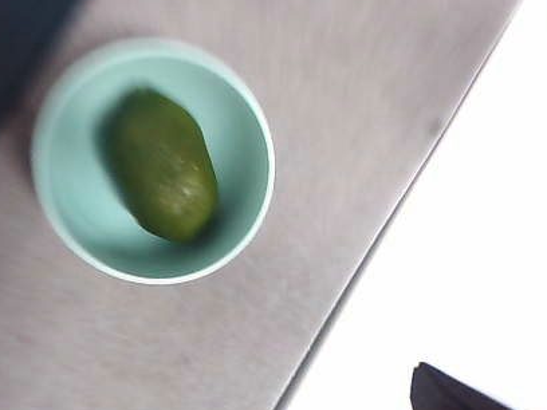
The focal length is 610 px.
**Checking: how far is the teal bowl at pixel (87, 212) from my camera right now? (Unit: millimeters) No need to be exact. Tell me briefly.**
Roughly 341 millimetres.

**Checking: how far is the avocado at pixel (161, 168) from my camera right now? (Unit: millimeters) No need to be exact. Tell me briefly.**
Roughly 314 millimetres.

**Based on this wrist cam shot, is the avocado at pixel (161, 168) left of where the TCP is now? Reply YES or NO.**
YES

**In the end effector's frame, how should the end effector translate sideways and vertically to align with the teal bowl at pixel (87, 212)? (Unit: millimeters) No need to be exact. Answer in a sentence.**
You'd move 59 millimetres left and 36 millimetres down.

